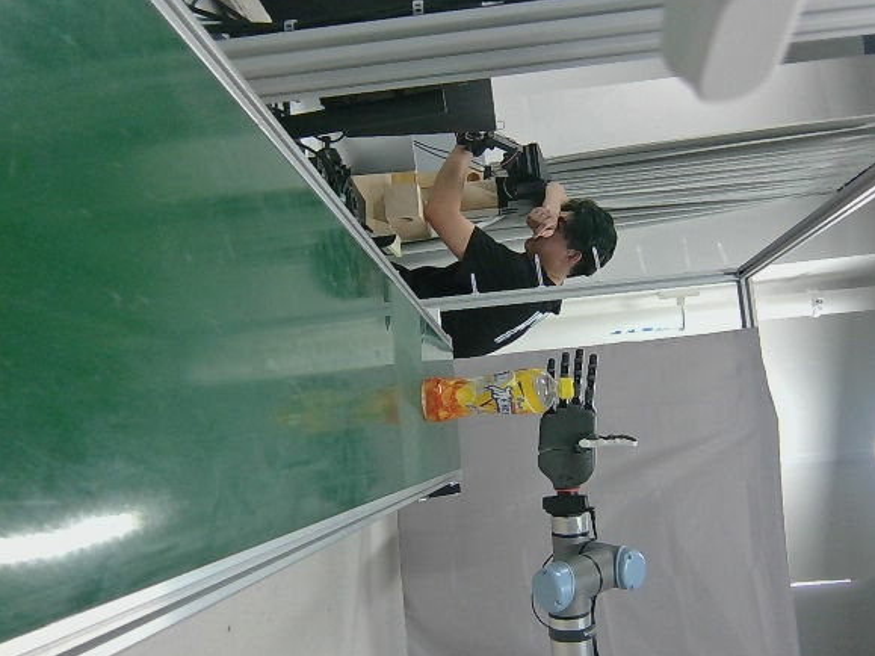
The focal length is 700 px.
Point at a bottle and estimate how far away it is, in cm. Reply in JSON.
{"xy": [523, 389], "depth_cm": 103.7}
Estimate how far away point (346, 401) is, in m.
0.585
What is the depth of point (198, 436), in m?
0.312
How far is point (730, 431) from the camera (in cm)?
167.8
